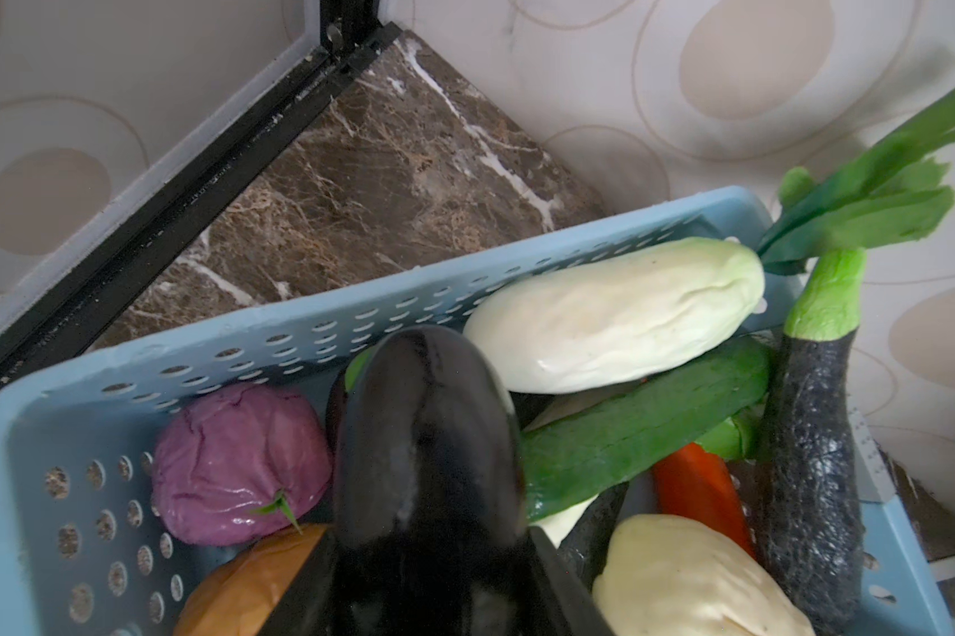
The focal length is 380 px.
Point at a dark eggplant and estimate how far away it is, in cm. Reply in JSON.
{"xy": [430, 483], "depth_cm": 6.8}
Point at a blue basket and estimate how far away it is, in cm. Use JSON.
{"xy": [74, 567], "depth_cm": 9.6}
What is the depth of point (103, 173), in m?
0.201
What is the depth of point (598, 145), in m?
0.253
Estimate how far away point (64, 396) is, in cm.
9.7
